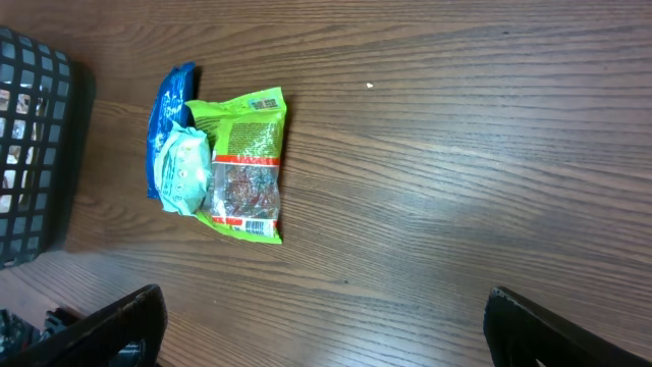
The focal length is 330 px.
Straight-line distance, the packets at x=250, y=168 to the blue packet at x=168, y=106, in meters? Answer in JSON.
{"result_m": 0.154}

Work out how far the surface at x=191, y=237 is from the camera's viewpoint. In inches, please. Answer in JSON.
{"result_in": 18.0}

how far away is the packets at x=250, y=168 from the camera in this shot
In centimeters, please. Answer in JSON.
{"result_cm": 38.1}

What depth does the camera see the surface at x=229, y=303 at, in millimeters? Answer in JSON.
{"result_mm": 429}

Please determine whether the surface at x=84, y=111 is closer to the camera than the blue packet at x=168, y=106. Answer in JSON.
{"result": false}

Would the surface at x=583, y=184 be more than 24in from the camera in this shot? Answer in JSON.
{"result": false}

